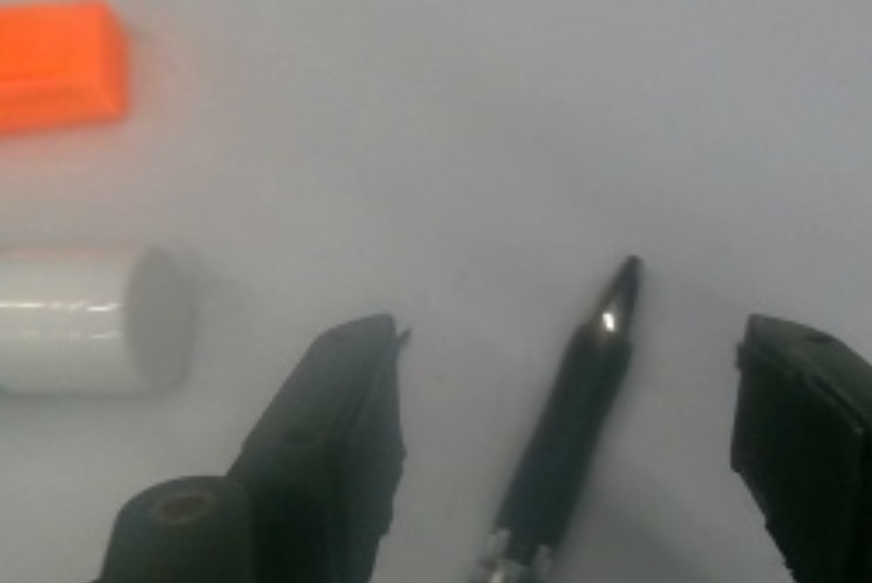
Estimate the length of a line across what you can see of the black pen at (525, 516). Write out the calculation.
True size ≈ 1.2 cm
Edges: (502, 506), (565, 534)
Size in pixels = √((565 - 502)² + (534 - 506)²) = 69 px
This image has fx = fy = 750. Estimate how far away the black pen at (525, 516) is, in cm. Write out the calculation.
Distance from the camera = focal length × true size / size in pixels = 750 × 1.2 / 69 = 13.0 cm
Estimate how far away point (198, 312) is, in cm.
14.6
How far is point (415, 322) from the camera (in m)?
0.144
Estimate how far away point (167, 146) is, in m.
0.154
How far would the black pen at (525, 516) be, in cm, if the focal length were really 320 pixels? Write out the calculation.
Distance from the camera = focal length × true size / size in pixels = 320 × 1.2 / 69 = 5.6 cm
